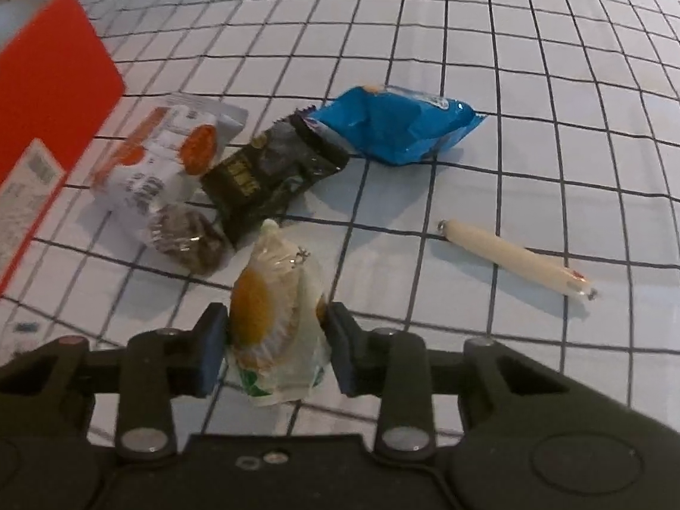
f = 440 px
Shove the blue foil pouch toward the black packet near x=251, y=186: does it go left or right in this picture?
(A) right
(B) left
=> B
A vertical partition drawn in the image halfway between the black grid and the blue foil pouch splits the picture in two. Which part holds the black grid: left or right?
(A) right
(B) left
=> A
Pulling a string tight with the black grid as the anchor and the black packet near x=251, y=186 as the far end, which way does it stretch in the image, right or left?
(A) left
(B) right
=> A
